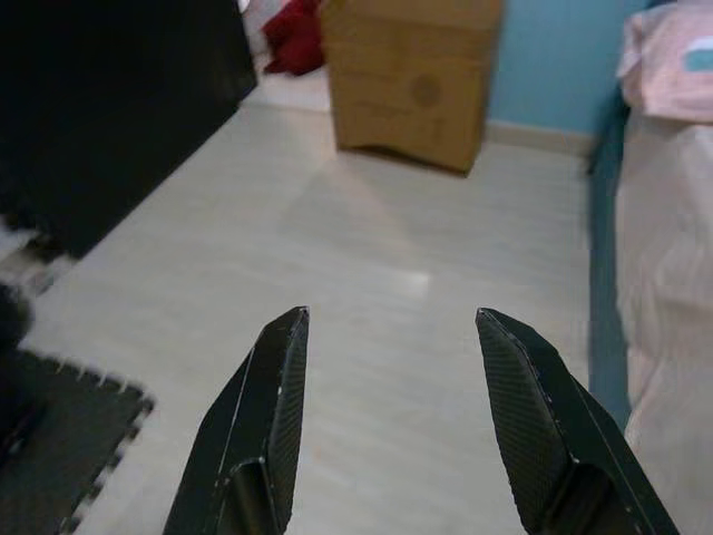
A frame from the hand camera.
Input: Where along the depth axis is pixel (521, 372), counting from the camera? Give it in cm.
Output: around 8.5 cm
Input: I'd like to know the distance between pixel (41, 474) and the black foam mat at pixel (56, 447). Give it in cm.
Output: around 4.3 cm
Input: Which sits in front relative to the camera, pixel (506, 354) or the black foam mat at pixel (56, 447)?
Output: pixel (506, 354)
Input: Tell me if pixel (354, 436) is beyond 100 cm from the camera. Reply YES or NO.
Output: NO
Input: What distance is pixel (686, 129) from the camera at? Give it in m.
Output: around 0.659 m
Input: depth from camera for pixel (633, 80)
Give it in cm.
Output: around 78.9 cm
